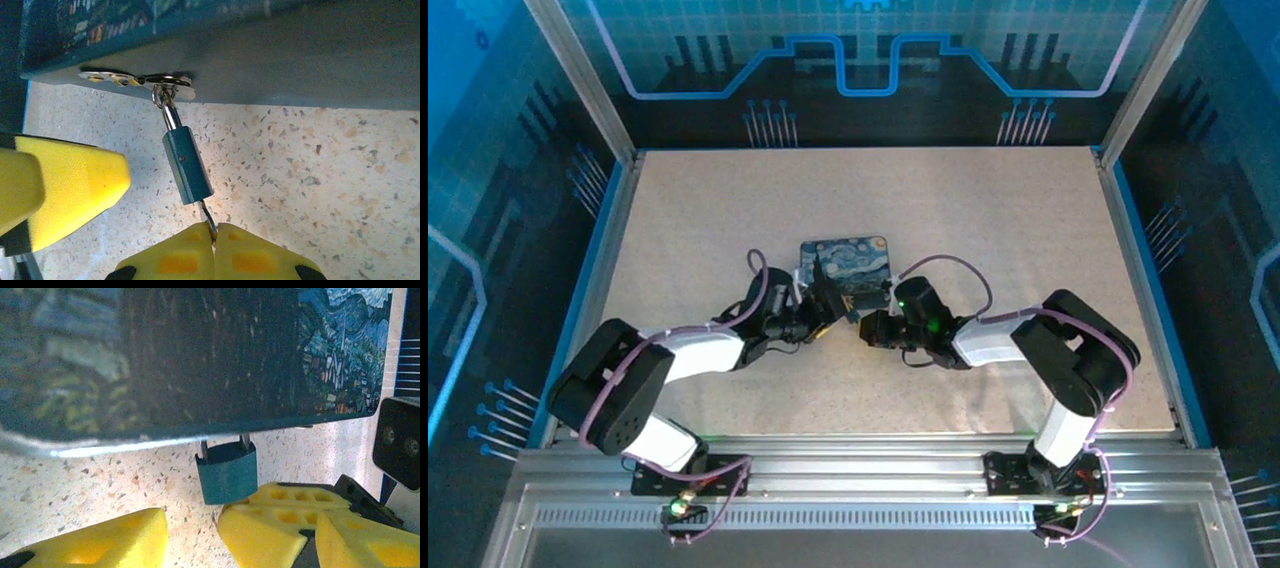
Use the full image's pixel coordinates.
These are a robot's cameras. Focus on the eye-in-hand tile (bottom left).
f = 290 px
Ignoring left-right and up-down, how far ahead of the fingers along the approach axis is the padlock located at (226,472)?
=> ~2.5 cm
